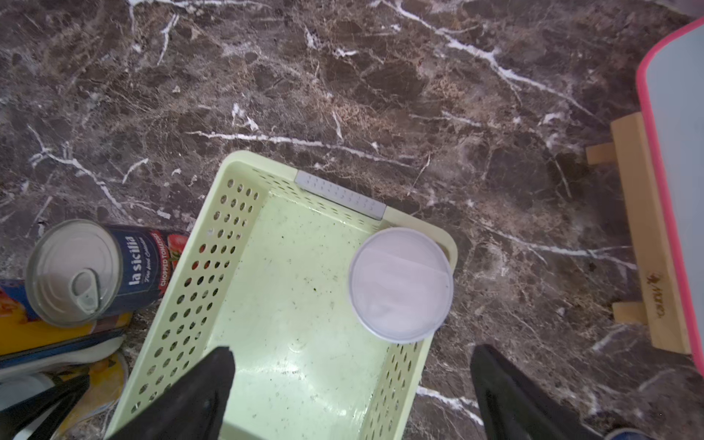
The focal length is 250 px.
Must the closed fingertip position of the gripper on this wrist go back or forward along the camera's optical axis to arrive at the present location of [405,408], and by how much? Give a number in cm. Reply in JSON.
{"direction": "forward", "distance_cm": 8.1}

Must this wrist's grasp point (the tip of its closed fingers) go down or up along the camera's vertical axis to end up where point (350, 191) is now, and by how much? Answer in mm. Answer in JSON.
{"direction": "up", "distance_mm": 73}

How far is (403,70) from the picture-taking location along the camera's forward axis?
0.299 meters

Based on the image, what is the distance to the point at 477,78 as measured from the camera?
0.959 ft

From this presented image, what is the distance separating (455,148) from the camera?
0.935 ft

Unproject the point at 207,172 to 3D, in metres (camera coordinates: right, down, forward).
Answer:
(-0.173, -0.055, 0.301)

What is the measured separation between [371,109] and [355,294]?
222 mm

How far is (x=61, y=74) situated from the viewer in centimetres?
32.9

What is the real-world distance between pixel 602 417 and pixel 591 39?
38.6 cm

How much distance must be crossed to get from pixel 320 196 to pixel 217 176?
0.291 feet

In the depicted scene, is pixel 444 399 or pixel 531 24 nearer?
pixel 444 399

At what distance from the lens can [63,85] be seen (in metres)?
0.326

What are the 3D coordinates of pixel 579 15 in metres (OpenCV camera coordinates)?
(0.274, -0.228, 0.293)

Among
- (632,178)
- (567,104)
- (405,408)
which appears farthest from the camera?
(567,104)

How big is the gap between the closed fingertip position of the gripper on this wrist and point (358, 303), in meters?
0.058

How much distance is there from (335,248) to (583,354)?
278 mm

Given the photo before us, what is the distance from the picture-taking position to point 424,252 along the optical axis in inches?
6.10

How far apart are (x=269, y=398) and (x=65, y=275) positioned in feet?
0.675

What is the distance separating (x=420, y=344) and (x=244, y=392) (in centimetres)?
20.5

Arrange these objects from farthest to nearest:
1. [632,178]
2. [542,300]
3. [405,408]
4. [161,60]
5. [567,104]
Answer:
[161,60], [567,104], [542,300], [632,178], [405,408]

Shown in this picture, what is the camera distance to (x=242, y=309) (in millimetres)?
278

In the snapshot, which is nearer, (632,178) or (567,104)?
(632,178)

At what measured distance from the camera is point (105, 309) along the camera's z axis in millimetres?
183

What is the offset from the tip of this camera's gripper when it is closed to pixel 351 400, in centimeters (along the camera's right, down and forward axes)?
(0.2, 12.6, 16.5)

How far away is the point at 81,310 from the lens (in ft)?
0.596

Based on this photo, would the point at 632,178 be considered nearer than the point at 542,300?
Yes

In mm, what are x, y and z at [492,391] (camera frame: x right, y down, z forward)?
(49, 55, 85)
